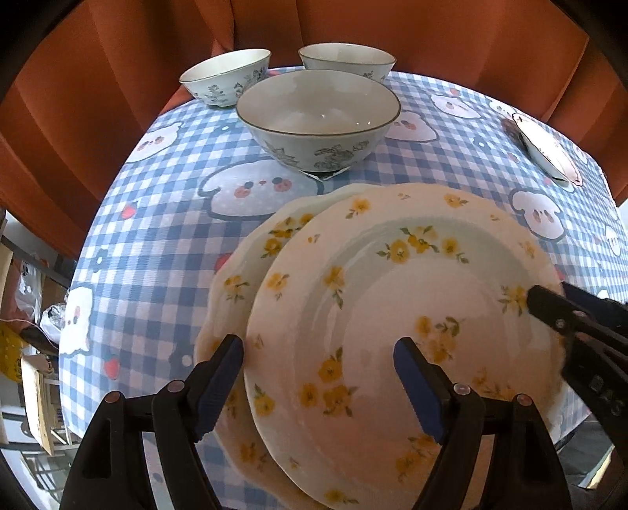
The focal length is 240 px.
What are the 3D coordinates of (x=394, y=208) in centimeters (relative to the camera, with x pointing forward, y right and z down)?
(12.6, 4.3, -3.7)

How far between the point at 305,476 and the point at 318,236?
11.5 centimetres

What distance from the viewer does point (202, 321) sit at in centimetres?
15.8

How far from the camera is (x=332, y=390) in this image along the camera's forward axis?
0.368 ft

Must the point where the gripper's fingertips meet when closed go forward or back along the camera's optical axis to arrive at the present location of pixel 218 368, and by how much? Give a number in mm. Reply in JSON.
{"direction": "back", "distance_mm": 48}

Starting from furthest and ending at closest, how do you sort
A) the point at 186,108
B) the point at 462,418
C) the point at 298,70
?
the point at 186,108 > the point at 298,70 > the point at 462,418

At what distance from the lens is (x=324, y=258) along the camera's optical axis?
0.382 ft

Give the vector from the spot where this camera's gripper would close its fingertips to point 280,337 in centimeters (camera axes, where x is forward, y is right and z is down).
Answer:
(-2.6, -1.6, -0.7)

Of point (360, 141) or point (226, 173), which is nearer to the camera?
point (360, 141)

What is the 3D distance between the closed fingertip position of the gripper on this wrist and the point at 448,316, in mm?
81

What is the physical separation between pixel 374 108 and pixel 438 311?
0.553ft

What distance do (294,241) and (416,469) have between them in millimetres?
141

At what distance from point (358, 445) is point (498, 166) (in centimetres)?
33.6

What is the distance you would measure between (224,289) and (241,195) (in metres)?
0.108

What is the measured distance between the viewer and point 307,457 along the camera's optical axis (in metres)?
0.084

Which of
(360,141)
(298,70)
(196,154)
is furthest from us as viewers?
(196,154)

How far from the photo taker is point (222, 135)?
23.9cm

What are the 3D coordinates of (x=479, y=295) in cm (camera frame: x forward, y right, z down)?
(13.1, 10.5, 1.4)

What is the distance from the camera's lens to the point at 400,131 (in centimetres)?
23.8

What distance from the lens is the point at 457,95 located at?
30.4 cm

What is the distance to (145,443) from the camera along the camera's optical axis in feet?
0.387

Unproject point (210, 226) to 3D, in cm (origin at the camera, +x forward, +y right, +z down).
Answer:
(18.8, -9.0, -4.1)

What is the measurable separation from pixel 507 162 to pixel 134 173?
0.498 meters

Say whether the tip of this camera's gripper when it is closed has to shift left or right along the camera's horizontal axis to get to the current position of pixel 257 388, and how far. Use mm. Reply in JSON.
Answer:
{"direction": "left", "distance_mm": 25}

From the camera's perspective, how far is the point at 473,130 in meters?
0.252

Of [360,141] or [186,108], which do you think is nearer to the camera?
[360,141]

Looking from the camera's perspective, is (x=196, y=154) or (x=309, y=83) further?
(x=196, y=154)
